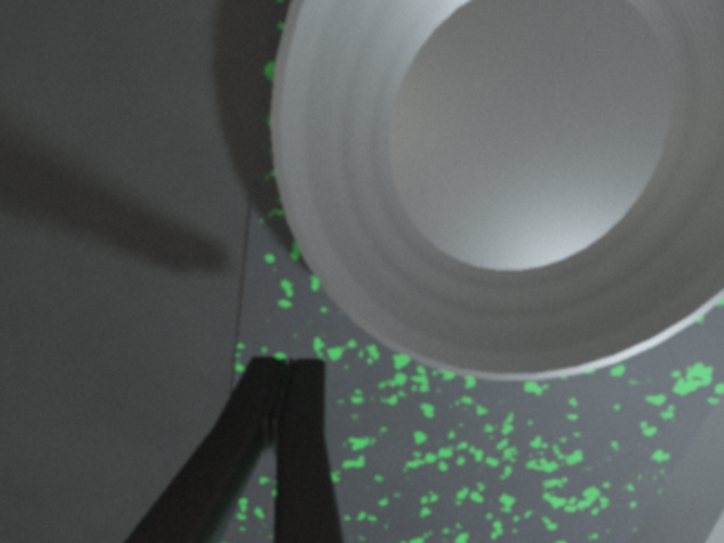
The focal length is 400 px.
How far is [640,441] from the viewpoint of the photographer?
7.77 inches

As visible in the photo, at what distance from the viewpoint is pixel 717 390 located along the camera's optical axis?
0.188 m

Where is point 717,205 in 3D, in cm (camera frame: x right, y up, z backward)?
(12.2, 2.3, -14.2)

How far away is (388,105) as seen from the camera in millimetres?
137

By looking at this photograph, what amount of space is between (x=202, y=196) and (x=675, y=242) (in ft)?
0.573

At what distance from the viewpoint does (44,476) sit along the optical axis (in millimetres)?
199

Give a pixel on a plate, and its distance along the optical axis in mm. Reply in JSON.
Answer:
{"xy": [545, 132], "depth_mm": 142}

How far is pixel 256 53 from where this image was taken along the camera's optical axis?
13.6 centimetres

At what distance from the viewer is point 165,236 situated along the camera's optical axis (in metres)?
0.157

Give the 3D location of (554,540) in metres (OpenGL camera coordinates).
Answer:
(0.105, -0.147, -0.221)

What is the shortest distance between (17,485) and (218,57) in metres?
0.231

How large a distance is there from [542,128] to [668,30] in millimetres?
45

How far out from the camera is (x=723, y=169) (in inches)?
5.51

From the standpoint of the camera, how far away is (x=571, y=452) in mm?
199
